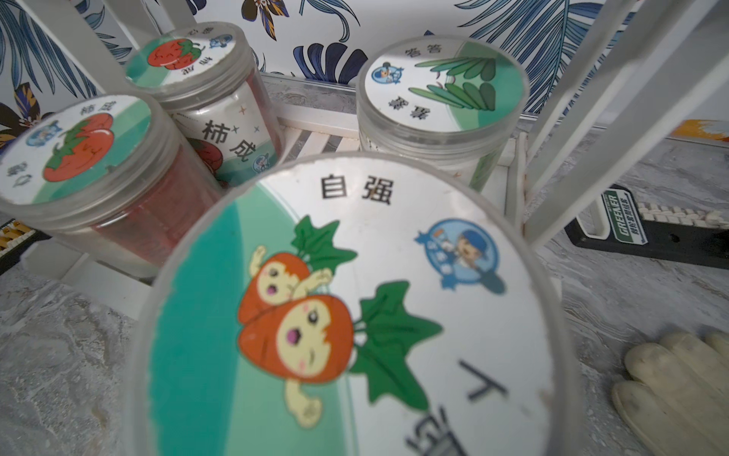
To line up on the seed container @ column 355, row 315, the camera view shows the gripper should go up.
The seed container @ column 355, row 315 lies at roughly 0.064 m from the camera.
